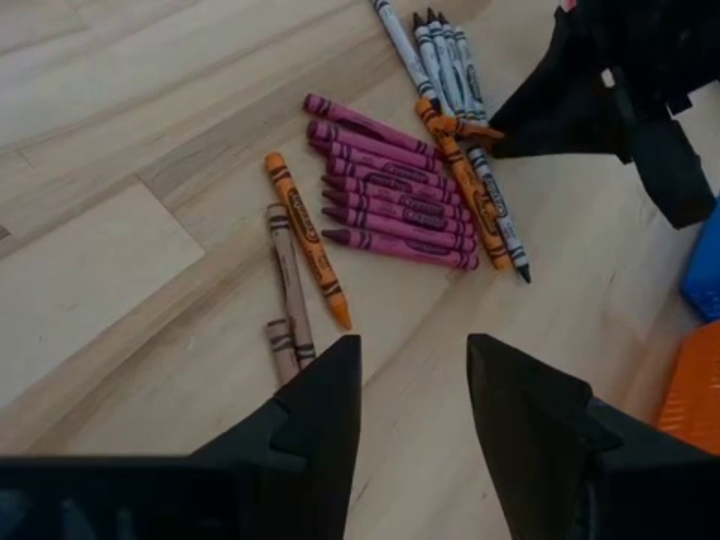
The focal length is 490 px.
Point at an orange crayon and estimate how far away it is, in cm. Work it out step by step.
Location: (473, 192)
Edge pixels: (426, 101), (507, 264)
Apparent size = sqrt((507 - 426)**2 + (264 - 101)**2) = 182 px
True size ~ 10.9 cm
Depth = focal length * true size / apparent size = 490 * 10.9 / 182 = 29.3 cm
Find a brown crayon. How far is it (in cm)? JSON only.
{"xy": [279, 227], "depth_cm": 22.8}
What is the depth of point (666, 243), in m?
0.38
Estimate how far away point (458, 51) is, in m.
0.32
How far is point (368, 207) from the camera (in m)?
0.25
